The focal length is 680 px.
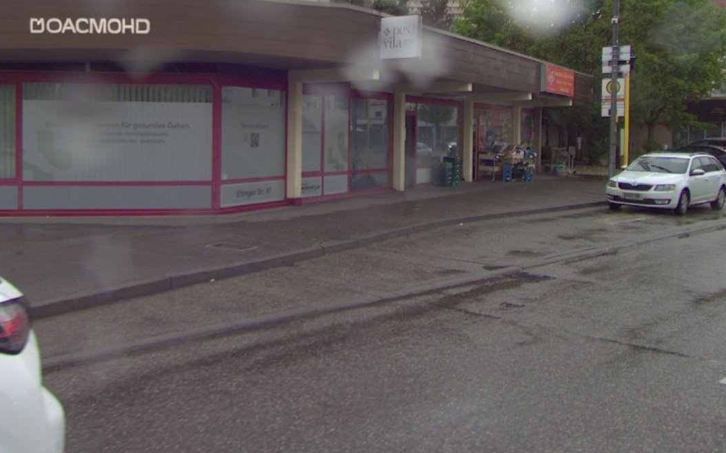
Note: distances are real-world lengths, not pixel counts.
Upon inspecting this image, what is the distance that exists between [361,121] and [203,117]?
6010 millimetres

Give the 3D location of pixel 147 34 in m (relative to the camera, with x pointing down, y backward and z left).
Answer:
(-3.22, -11.28, 3.76)

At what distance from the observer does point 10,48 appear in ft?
35.5

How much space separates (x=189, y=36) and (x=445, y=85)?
889 centimetres

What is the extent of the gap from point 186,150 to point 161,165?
56 cm

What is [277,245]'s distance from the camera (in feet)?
30.7

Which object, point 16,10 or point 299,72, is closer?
point 16,10

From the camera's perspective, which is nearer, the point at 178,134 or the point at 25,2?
the point at 25,2

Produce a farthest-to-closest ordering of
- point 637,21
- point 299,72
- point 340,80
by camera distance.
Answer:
point 637,21 > point 340,80 > point 299,72

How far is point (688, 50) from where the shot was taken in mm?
33775

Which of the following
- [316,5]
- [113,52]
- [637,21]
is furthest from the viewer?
[637,21]

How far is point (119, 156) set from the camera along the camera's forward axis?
12602mm

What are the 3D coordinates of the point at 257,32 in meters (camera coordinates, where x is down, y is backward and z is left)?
(-3.33, -11.75, 1.87)

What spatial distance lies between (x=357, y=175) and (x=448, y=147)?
6.01 m

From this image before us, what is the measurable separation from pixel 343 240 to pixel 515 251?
2.63 meters

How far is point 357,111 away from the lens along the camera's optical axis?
17765mm

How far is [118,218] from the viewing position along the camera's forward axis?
12.0 m

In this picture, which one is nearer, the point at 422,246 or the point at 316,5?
the point at 422,246

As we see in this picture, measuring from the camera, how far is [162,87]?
12812 mm

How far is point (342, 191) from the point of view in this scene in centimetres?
1719

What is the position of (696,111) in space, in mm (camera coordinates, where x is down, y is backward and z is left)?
(-7080, -45672, -20560)

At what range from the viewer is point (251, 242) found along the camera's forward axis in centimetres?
954

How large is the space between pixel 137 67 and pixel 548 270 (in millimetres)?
8085
